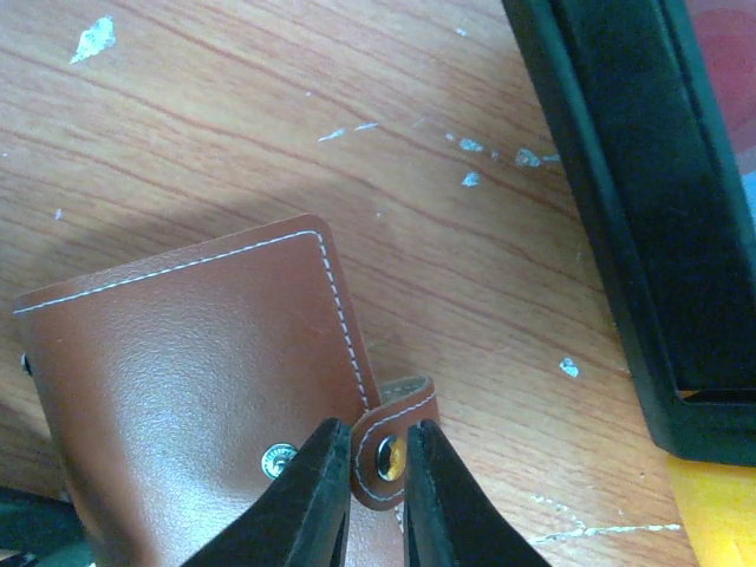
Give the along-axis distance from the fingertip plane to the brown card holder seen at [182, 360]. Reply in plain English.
The forward distance from the fingertips along the tool axis to the brown card holder is 1.6 centimeters.
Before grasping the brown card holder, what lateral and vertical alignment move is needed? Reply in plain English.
The lateral and vertical move bringing the gripper in line with the brown card holder is 4.7 centimeters to the left and 0.7 centimeters up.
